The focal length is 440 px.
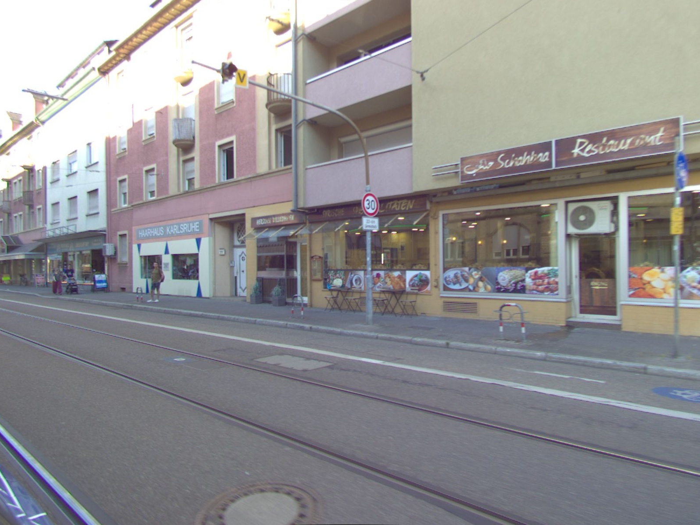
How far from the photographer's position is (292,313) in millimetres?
13969

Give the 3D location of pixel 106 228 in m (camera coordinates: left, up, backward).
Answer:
(15.16, 2.07, -27.01)

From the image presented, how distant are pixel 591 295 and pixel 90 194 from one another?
1199 inches

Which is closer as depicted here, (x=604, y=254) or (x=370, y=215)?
(x=370, y=215)

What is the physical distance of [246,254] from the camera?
62.6 feet

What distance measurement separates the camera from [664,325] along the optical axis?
8631mm

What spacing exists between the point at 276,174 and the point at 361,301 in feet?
19.5

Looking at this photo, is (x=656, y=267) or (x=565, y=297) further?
(x=565, y=297)

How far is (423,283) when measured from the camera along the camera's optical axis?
12191 millimetres

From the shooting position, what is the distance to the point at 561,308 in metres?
9.83

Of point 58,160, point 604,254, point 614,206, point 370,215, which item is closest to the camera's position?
point 614,206

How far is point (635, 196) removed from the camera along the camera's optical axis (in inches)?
353

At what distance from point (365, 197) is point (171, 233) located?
12.9 m

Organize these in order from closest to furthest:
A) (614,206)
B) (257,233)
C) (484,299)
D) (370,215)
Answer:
(614,206) < (484,299) < (370,215) < (257,233)

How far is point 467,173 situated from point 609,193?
2961 millimetres

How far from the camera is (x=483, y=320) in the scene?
11.0 m

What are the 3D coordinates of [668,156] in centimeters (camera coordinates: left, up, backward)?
(-591, 191, -813)

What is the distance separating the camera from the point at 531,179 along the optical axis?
32.9 feet

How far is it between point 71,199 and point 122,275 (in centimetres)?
1028

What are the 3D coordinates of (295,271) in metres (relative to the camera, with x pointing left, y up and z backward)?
(2.08, -0.33, -16.53)

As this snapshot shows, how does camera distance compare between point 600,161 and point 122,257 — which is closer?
point 600,161

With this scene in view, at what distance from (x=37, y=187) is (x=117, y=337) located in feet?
119

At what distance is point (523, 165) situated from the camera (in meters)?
9.40
